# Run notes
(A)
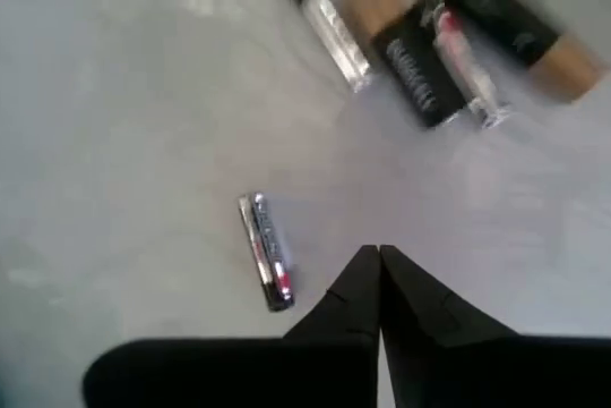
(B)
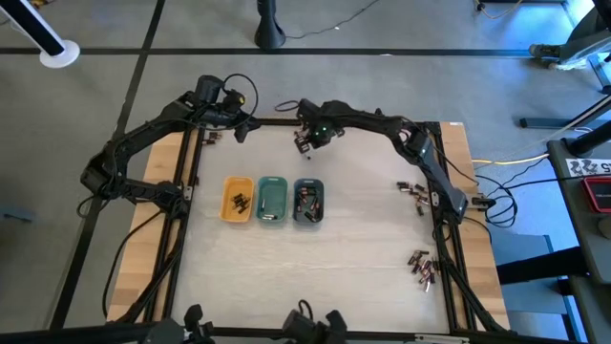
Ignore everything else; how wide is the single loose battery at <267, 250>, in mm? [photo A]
Roughly 12 mm

